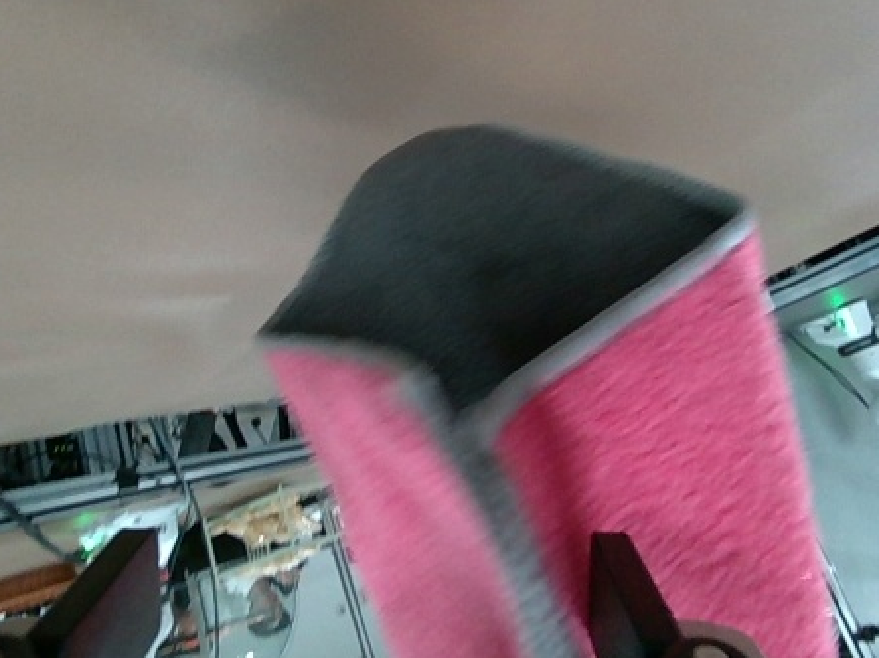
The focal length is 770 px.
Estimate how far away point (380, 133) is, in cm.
43.5
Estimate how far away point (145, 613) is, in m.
0.144
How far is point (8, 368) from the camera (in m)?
0.580
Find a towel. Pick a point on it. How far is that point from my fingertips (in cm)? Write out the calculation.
Where the fingertips would meet: at (378, 549), depth ≈ 16.4 cm
Towel: at (658, 469), depth ≈ 16.0 cm
Forward = object depth - fingertip depth = 16.0 - 16.4 = -0.4 cm
Right of the fingertips ≈ 5.9 cm
Down from the fingertips ≈ -1.8 cm
Distance = √(forward² + right² + down²) = √((-0.4)² + 5.9² + (-1.8)²) = 6.2 cm
